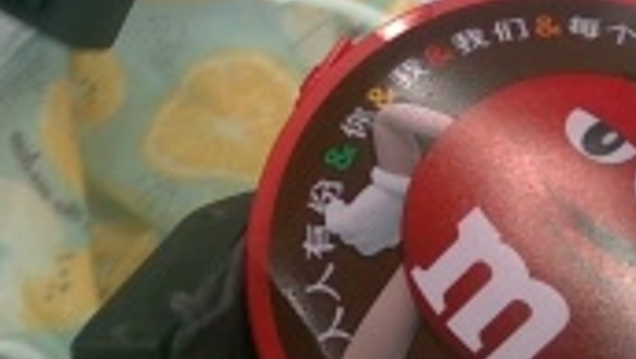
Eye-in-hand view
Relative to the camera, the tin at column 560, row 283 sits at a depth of 8 cm.
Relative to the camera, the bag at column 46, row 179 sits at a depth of 23 cm.
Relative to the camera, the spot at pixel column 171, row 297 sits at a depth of 8 cm.
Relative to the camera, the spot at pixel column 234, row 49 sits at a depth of 26 cm.
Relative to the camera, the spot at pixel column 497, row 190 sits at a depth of 8 cm.
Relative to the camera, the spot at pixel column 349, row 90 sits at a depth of 9 cm.
